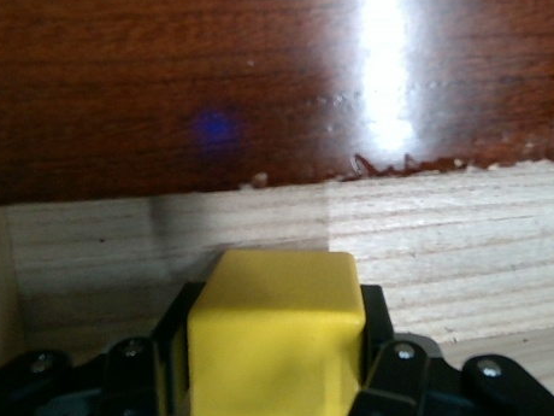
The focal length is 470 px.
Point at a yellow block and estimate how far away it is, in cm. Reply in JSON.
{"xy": [277, 316], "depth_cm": 12.9}
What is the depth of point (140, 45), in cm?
9.1
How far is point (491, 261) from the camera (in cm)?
20.5
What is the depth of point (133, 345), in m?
0.115
